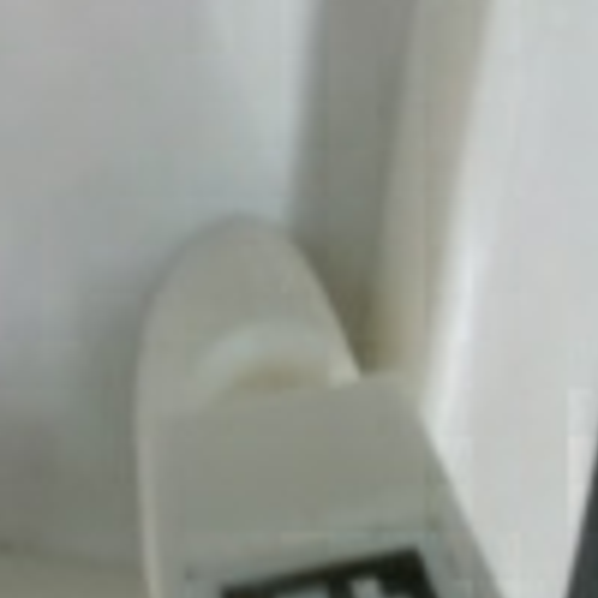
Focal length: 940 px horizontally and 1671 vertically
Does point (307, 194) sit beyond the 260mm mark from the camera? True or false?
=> false
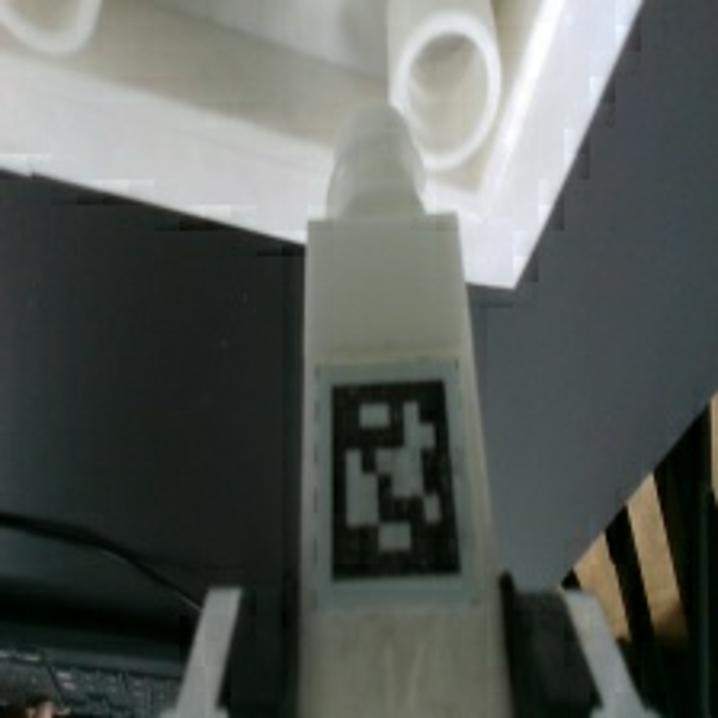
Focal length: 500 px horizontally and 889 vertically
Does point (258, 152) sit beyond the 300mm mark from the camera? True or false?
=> false
